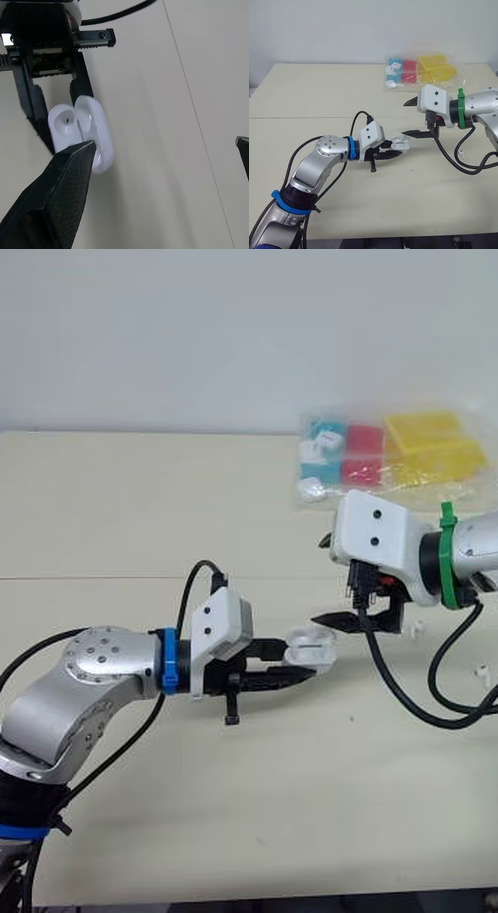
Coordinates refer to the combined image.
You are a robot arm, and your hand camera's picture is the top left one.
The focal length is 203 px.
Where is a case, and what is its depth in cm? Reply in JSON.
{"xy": [82, 132], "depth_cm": 12.8}
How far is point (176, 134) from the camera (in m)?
0.295
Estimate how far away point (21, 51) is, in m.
0.135
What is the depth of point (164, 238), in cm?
23.2
